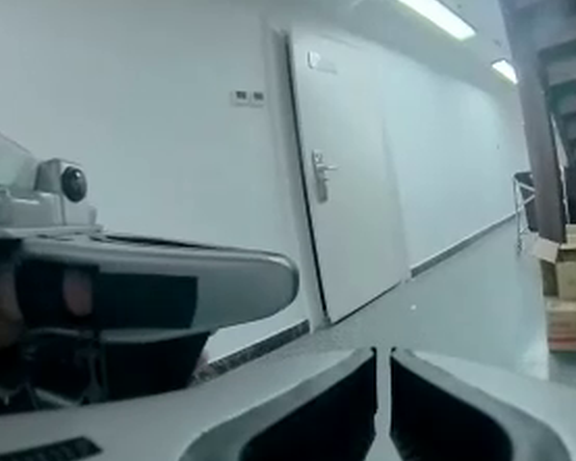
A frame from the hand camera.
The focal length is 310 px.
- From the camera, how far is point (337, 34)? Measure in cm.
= 212.2
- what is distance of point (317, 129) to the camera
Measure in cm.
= 196.9
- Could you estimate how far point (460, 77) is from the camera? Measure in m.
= 3.221
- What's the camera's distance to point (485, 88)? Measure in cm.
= 366.4
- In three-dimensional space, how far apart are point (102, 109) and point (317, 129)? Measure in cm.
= 121.9
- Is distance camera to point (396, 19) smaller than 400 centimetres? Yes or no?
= Yes.
